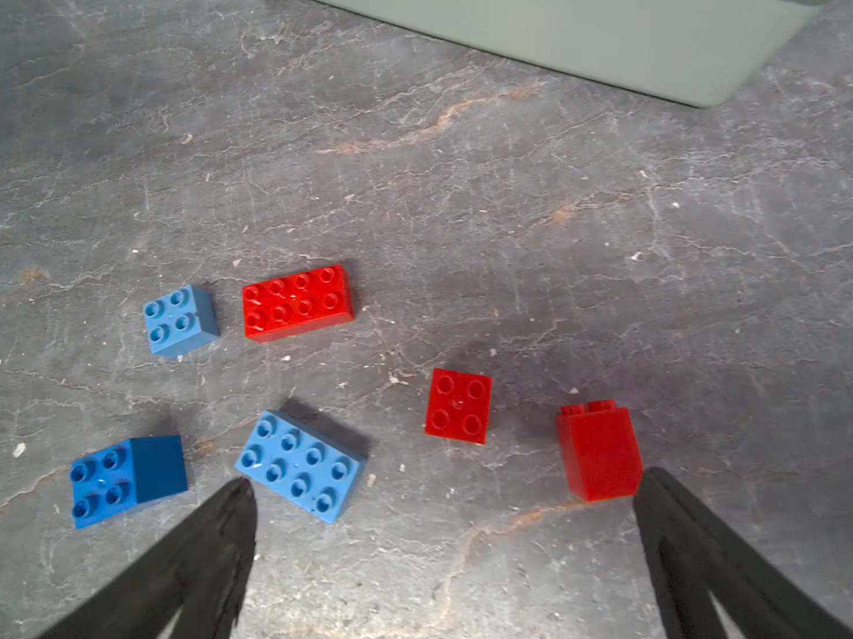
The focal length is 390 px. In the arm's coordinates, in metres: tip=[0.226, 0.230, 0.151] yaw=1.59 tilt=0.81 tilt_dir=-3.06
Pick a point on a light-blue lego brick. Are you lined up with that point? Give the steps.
Light-blue lego brick: at (289, 458)
Going straight down, the gripper lands at: (460, 468)
Offset right in the picture ≈ -0.095 m
Offset up in the picture ≈ 0.004 m
Picture right, in the arm's axes = (cos(yaw), sin(yaw)) = (cos(1.59), sin(1.59)) = (-0.019, 1.000)
Picture up, in the arm's axes = (-sin(yaw), cos(yaw)) = (-1.000, -0.019)
Move = offset right · picture right + offset up · picture up = -0.095 · (-0.019, 1.000) + 0.004 · (-1.000, -0.019) = (-0.002, -0.095) m
New position = tip + move = (0.226, 0.230) + (-0.002, -0.095) = (0.224, 0.135) m
Length of the move = √((-0.002)² + (-0.095)²) = 0.095 m
Lined up (within 0.02 m)? 0.095 ≥ 0.02, so no
